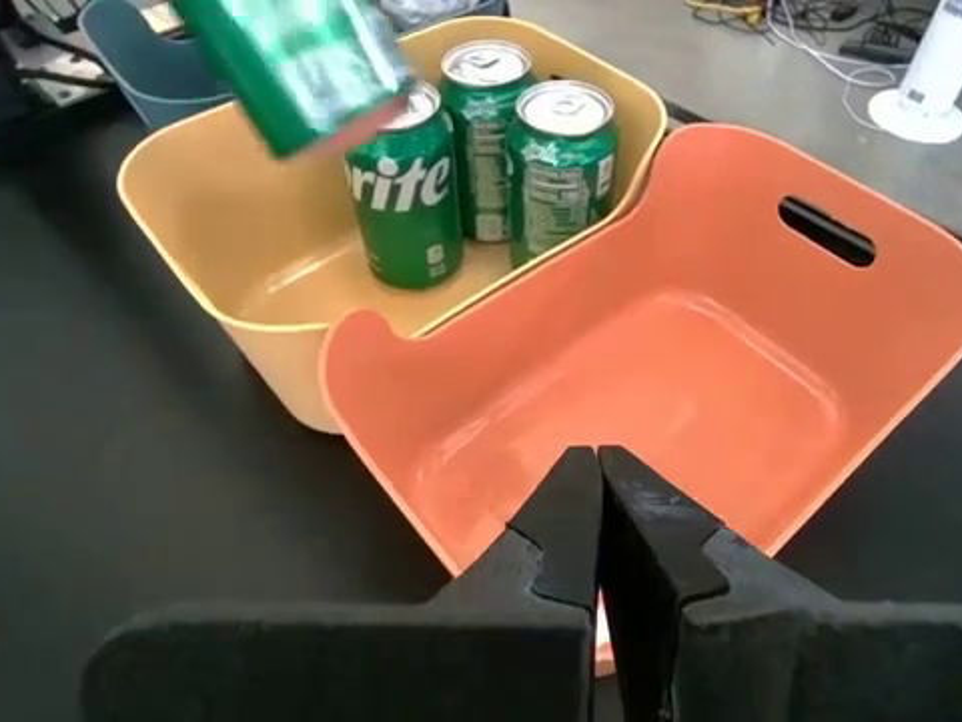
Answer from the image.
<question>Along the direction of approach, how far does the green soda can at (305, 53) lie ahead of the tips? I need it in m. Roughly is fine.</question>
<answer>Estimated 0.17 m.</answer>
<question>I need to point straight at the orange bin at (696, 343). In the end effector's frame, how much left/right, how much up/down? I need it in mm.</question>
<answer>Shift 92 mm right and 77 mm down.</answer>
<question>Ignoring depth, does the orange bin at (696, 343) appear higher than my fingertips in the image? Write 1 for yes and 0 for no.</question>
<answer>1.</answer>
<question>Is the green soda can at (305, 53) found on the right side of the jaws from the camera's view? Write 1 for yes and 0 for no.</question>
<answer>0</answer>
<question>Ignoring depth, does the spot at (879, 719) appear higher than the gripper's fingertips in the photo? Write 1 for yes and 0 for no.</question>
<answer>0.</answer>
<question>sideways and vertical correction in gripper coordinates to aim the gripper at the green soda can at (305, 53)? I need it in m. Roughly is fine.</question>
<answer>Move 0.10 m left and 0.08 m up.</answer>
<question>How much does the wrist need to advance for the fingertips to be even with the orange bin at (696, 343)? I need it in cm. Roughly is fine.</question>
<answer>The orange bin at (696, 343): 29 cm.</answer>
